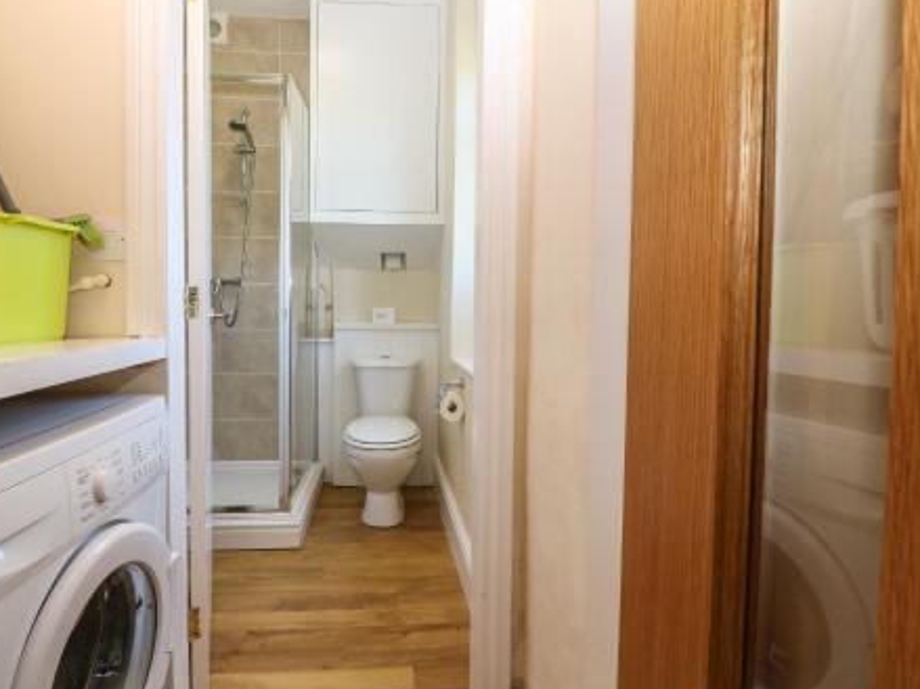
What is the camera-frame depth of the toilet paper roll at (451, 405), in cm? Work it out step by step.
Edge pixels: (451, 388), (451, 423)
Real size across the line of sight ≈ 13.2 cm
Size in pixels = 423 - 388 = 35 px
Focal length ≈ 530 px
Distance = focal length * real size / size in pixels = 530 * 13.2 / 35 = 199.9 cm
